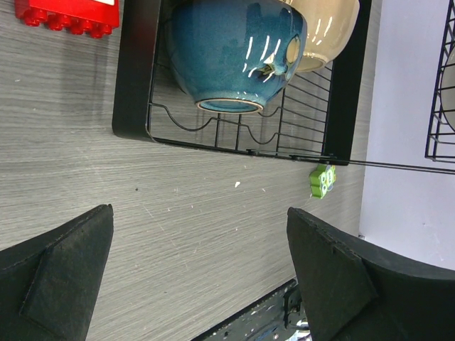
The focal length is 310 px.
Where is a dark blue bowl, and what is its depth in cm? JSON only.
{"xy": [236, 39], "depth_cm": 21.5}
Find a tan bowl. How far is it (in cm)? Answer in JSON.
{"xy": [330, 14], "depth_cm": 31.5}
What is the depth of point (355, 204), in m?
0.755
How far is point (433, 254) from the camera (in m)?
0.714
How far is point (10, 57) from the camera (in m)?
0.214
